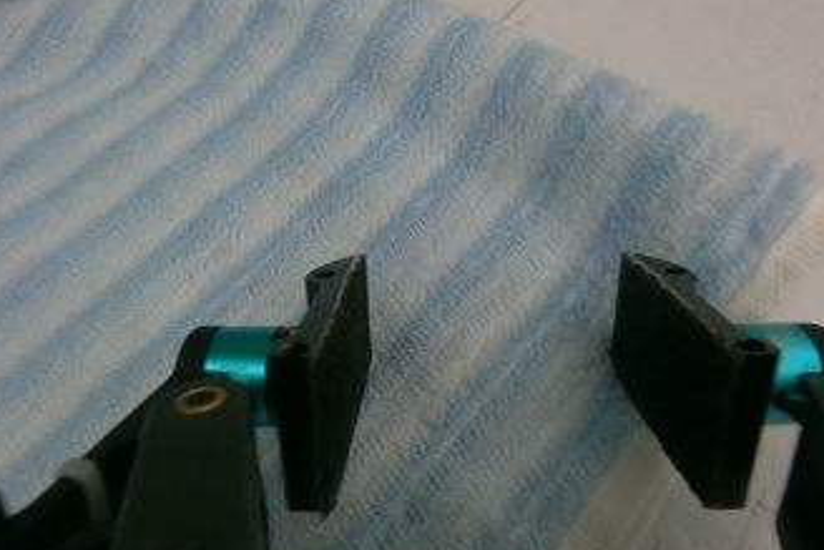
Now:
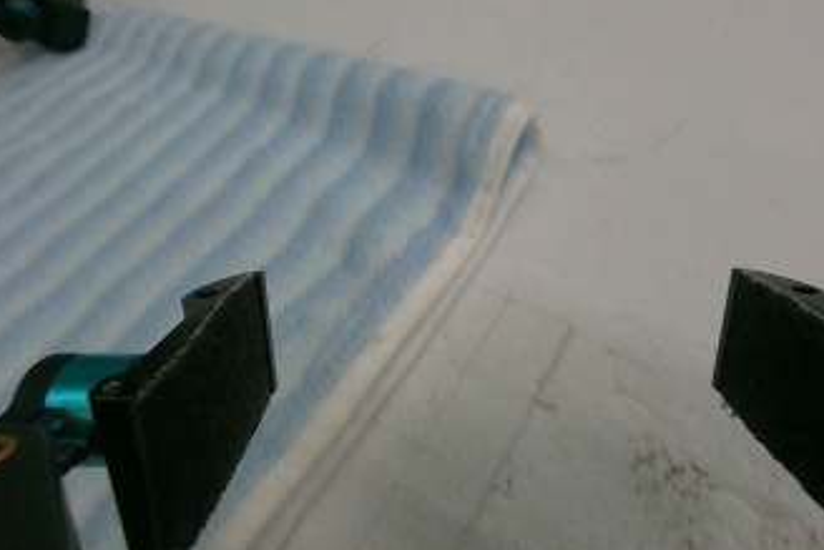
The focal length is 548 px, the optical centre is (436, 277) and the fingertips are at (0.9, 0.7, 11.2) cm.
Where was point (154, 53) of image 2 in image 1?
out of view
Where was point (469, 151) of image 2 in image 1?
[726, 251]
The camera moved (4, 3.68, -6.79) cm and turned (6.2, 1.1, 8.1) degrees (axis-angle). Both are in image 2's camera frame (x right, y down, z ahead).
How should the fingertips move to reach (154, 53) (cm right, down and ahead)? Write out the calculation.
In image 1: out of view, so can't triangulate
Estimated depth ≈ 24.6 cm
Right of the camera ≈ -12.8 cm
Down from the camera ≈ -10.2 cm
Offset = (right, down, depth) − fingertips = (-12.8, -10.2, 24.6) − (0.9, 0.7, 11.2) = (-13.7, -10.9, 13.4) cm
Between the fingers? no
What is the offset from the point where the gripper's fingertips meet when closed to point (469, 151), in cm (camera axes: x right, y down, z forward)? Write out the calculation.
In image 1: (726, 251)
Lens distortion: small
Without the rotation = (726, 251) rotated by (-6.2, -1.1, -8.1) degrees = (709, 271)
Disparity in x = 709 − 469 = 240 px
Pixels from centre = 709 − 436 = 273 px
Depth = (focal length × move right − pixels from centre × move ahead) ÷ disparity = (548 × 4 − 273 × (-6.79)) ÷ 240 = (2192 − (-1853.67)) ÷ 240 = 4045.67 ÷ 240 = 16.9 cm
Right of the camera = (x − centre x) × depth ÷ focal length = (469 − 436) × 16.9 ÷ 548 = 1.0 cm
Down from the camera = (y − centre y) × depth ÷ focal length = (151 − 277) × 16.9 ÷ 548 = -3.9 cm
Offset = (right, down, depth) − fingertips = (1.0, -3.9, 16.9) − (0.9, 0.7, 11.2) = (0.1, -4.6, 5.7) cm
Between the fingers? no
